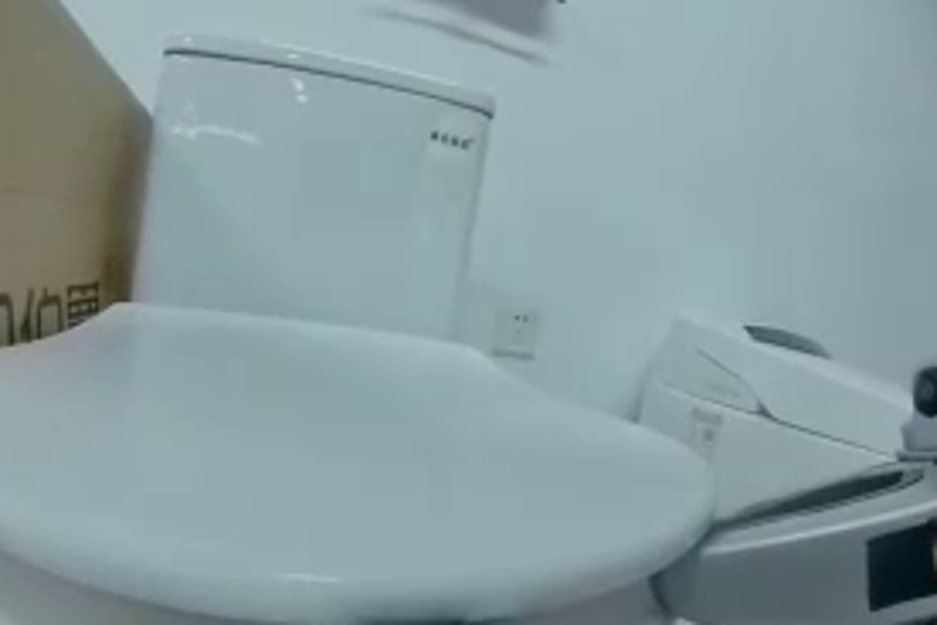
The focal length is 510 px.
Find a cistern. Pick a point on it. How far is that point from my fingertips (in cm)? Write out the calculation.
Where the fingertips would meet: at (439, 591), depth ≈ 11.0 cm
Cistern: at (320, 185), depth ≈ 49.5 cm
Forward = object depth - fingertip depth = 49.5 - 11.0 = 38.5 cm
Right of the fingertips ≈ -9.1 cm
Down from the fingertips ≈ -22.4 cm
Straight-line distance = sqrt(forward^2 + right^2 + down^2) = sqrt(38.5^2 + (-9.1)^2 + (-22.4)^2) = 45.5 cm
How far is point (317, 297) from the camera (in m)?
0.51
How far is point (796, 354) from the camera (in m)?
0.67
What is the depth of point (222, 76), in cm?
45.5
